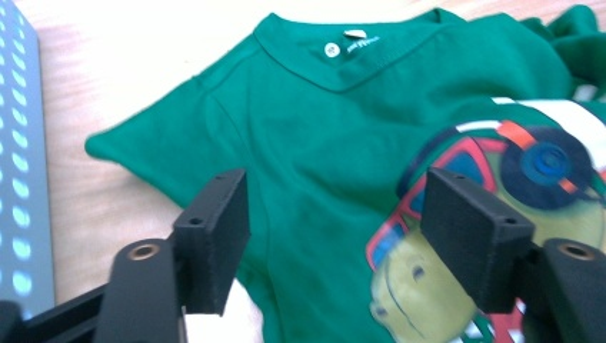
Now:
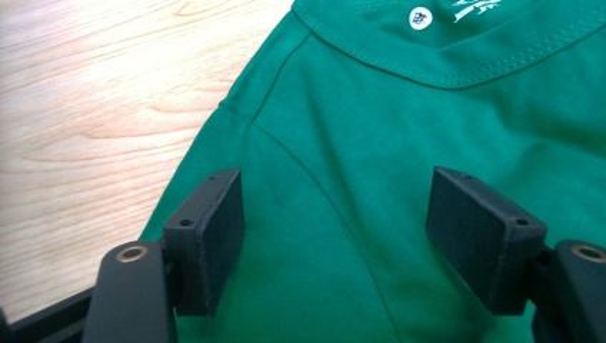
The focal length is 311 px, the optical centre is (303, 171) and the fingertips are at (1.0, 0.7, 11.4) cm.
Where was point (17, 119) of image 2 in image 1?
[67, 130]
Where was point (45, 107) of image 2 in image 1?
[86, 123]
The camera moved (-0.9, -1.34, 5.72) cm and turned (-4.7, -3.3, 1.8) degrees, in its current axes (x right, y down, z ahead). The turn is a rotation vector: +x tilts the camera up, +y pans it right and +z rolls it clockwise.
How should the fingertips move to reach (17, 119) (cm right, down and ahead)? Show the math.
Match in image 1: (67, 130)
Lens distortion: small
With the camera's turn undone = (67, 130) rotated by (4.7, 3.3, -1.8) degrees = (90, 113)
Disparity in x = 90 − 17 = 73 px
Pixels from centre = 90 − 303 = -213 px
Depth = (focal length × move right − pixels from centre × move ahead) / disparity = (311 × (-0.9) − (-213) × 5.72) / 73 = (-279.9 − (-1218.36)) / 73 = 938.46 / 73 = 12.9 cm
Right of the camera = (x − centre x) × depth / focal length = (17 − 303) × 12.9 / 311 = -11.9 cm
Down from the camera = (y − centre y) × depth / focal length = (119 − 171) × 12.9 / 311 = -2.2 cm
From the fingertips = (right, down, depth) − fingertips = (-11.9, -2.2, 12.9) − (1.0, 0.7, 11.4) = (-12.9, -2.9, 1.5) cm
Between the fingers? no
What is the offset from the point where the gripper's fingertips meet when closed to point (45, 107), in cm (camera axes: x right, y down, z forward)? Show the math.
Match in image 1: (86, 123)
Lens distortion: small
With the camera's turn undone = (86, 123) rotated by (4.7, 3.3, -1.8) degrees = (107, 105)
Disparity in x = 107 − 45 = 62 px
Pixels from centre = 107 − 303 = -196 px
Depth = (focal length × move right − pixels from centre × move ahead) / disparity = (311 × (-0.9) − (-196) × 5.72) / 62 = (-279.9 − (-1121.12)) / 62 = 841.22 / 62 = 13.6 cm
Right of the camera = (x − centre x) × depth / focal length = (45 − 303) × 13.6 / 311 = -11.3 cm
Down from the camera = (y − centre y) × depth / focal length = (107 − 171) × 13.6 / 311 = -2.8 cm
From the fingertips = (right, down, depth) − fingertips = (-11.3, -2.8, 13.6) − (1.0, 0.7, 11.4) = (-12.3, -3.5, 2.2) cm
Between the fingers? no
